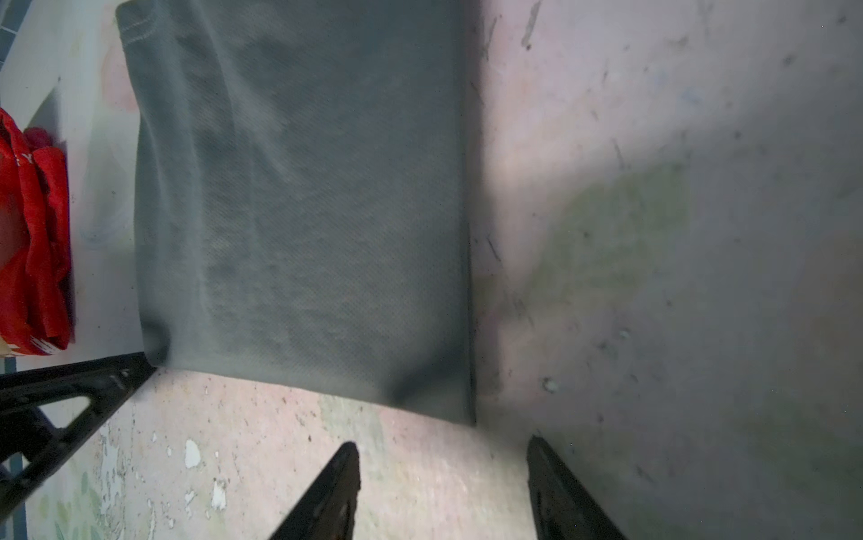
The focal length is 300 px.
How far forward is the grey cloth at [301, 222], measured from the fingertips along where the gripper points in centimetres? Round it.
6 cm
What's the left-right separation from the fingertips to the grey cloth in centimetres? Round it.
left 5 cm
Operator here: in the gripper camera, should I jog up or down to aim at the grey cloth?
up
